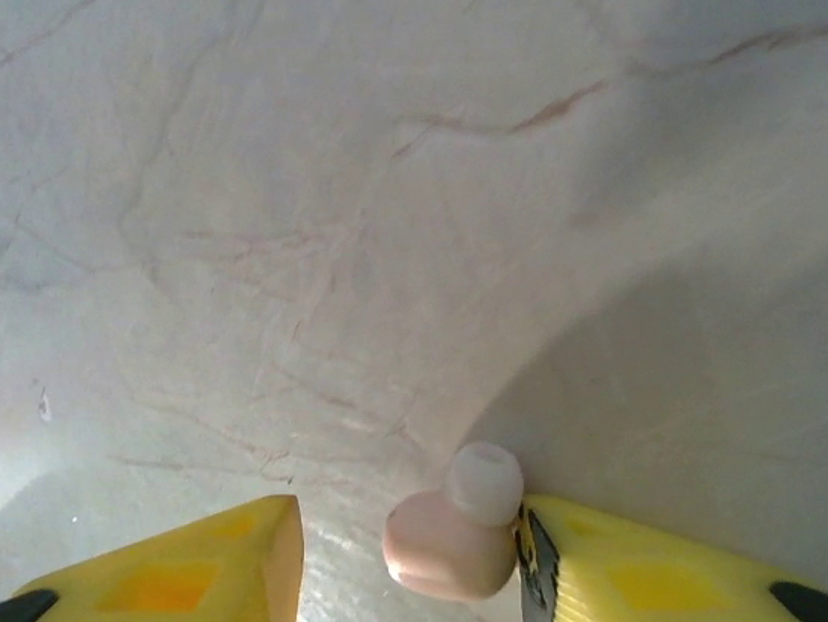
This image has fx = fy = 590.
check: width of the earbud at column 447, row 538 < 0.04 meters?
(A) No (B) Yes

(B)

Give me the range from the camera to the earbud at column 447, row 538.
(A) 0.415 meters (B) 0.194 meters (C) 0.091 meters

(C)

